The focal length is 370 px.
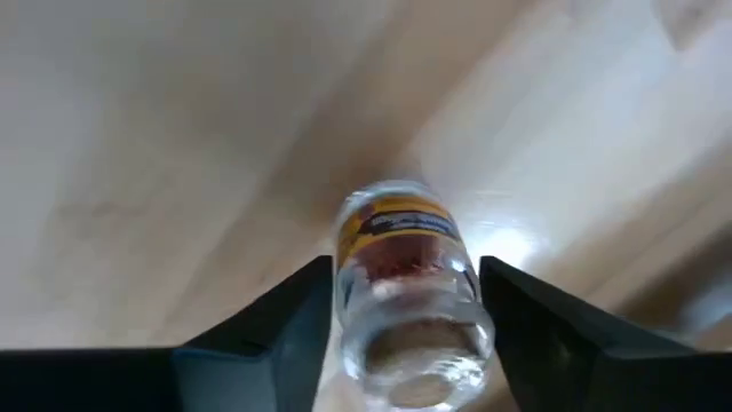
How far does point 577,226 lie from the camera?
0.162 metres

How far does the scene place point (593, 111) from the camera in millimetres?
128

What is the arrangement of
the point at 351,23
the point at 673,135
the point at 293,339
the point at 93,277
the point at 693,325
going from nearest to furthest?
1. the point at 293,339
2. the point at 351,23
3. the point at 93,277
4. the point at 673,135
5. the point at 693,325

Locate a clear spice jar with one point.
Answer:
(399,275)

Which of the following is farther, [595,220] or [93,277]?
[595,220]

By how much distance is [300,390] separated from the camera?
0.075 meters

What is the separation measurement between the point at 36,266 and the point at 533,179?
0.551ft

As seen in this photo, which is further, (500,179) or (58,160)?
(500,179)

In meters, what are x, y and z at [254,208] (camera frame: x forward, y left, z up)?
(0.118, 0.038, -0.001)

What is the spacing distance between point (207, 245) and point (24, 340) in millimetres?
73

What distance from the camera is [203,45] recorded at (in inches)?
3.46

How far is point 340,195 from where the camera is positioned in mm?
123

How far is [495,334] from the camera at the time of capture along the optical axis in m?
0.092

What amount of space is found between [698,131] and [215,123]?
17.9cm

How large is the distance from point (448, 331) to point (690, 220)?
0.572 feet

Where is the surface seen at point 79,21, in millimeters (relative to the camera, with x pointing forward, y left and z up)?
(80, 64, 41)

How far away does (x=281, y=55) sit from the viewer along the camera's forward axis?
0.094 metres

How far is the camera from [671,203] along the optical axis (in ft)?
0.555
